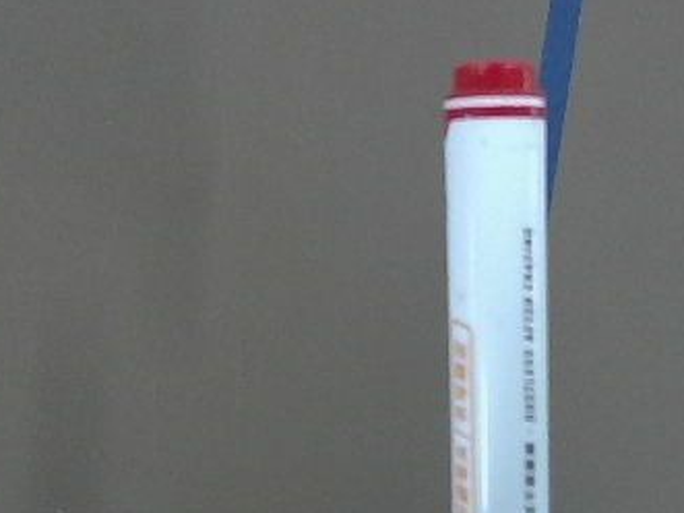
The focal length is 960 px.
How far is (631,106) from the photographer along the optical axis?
0.951 feet

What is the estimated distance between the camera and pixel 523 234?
13.0 cm

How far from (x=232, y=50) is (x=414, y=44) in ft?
0.180

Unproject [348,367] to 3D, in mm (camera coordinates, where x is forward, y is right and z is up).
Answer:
(292, 2, -33)

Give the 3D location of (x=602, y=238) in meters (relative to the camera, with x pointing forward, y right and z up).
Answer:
(0.290, 0.080, 0.005)

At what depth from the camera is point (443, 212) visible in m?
0.291

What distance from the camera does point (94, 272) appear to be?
0.960 ft

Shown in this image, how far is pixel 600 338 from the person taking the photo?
29.1cm

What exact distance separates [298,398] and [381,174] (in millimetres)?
71

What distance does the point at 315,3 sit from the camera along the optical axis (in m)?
0.290

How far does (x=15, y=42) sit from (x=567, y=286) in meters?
0.181

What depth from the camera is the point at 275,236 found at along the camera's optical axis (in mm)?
292

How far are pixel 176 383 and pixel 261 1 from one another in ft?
0.385

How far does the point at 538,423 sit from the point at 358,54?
0.594ft

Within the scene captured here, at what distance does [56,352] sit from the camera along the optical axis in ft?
0.962

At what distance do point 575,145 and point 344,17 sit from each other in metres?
0.081

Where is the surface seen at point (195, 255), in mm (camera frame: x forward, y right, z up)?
(292, -43, 0)

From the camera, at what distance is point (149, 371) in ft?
0.961
